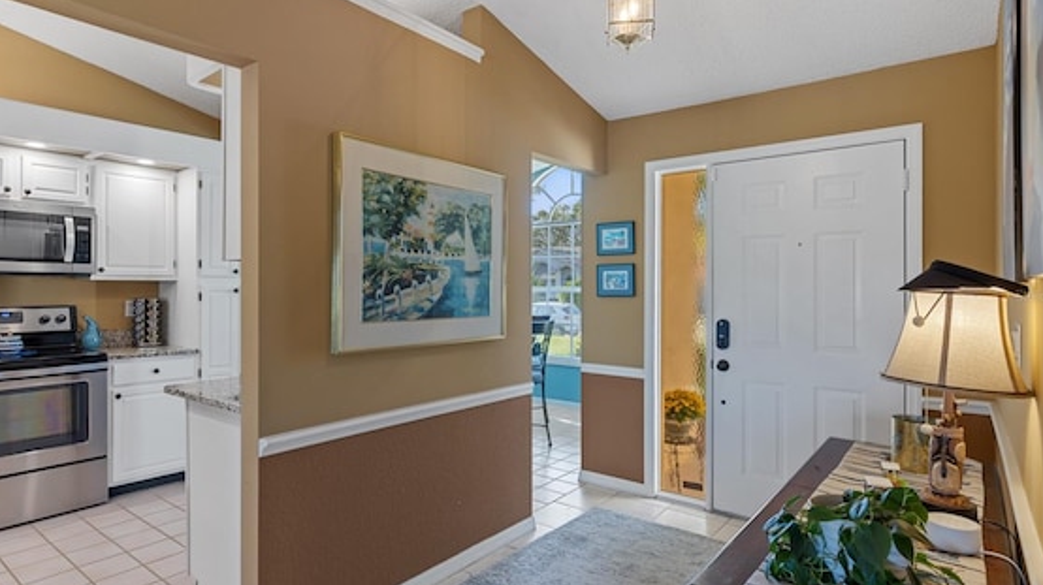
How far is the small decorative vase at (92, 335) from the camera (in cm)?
394.3
